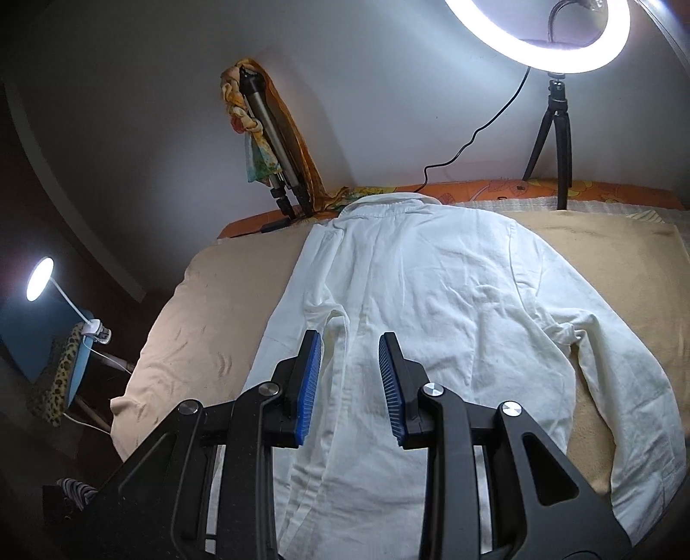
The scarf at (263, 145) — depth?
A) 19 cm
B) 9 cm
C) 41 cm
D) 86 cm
C) 41 cm
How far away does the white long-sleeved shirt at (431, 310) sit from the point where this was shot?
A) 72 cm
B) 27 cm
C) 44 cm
B) 27 cm
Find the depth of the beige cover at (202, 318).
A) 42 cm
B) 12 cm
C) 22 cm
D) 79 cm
A) 42 cm
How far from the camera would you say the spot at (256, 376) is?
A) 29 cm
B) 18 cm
A) 29 cm
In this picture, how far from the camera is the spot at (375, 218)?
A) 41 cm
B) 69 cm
A) 41 cm
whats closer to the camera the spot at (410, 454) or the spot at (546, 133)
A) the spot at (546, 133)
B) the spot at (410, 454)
B) the spot at (410, 454)
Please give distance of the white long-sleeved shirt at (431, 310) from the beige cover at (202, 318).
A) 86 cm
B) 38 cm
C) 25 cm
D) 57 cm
B) 38 cm
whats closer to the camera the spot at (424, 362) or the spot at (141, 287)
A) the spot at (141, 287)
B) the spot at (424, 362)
B) the spot at (424, 362)
